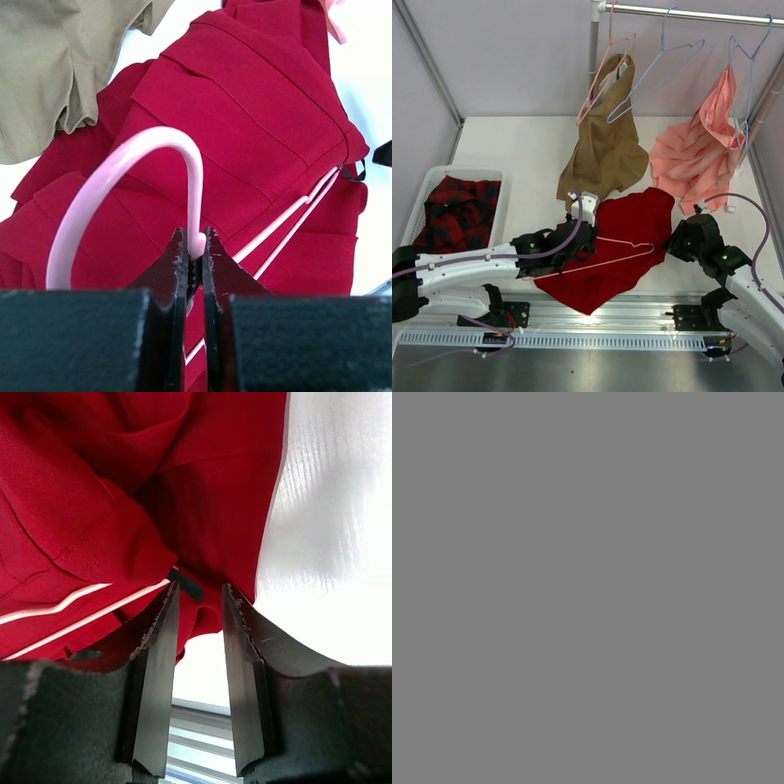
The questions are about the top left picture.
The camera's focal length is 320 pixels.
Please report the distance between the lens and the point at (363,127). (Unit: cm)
35.7 cm.
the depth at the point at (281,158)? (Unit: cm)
23.8 cm.
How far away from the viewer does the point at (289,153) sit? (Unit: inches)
9.4 in.
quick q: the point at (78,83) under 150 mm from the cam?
No.
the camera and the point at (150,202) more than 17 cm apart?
Yes.
